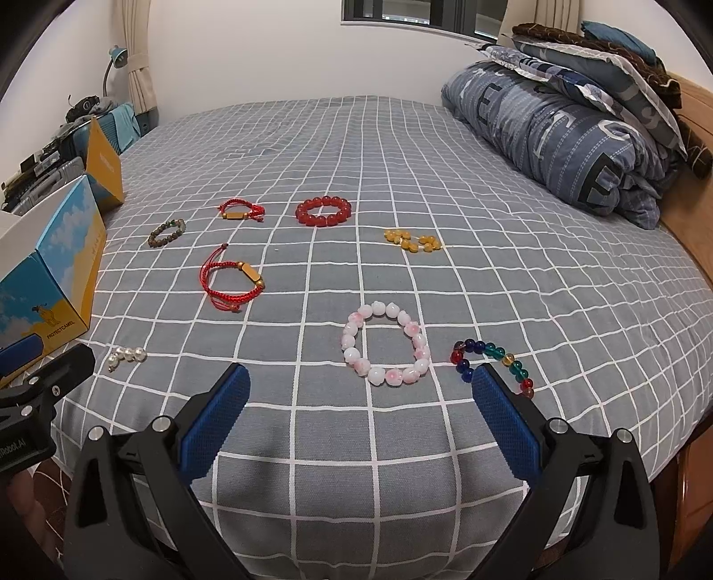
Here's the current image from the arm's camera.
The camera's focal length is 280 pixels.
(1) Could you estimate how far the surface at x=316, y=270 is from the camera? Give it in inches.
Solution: 10.4 inches.
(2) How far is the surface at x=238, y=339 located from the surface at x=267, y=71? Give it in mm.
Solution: 1253 millimetres.
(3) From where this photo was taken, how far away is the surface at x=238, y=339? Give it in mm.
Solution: 202 millimetres.
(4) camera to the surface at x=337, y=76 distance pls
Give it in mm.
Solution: 922 millimetres.
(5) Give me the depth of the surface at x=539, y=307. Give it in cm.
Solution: 24.5 centimetres.
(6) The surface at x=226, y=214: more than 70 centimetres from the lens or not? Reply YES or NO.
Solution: NO.
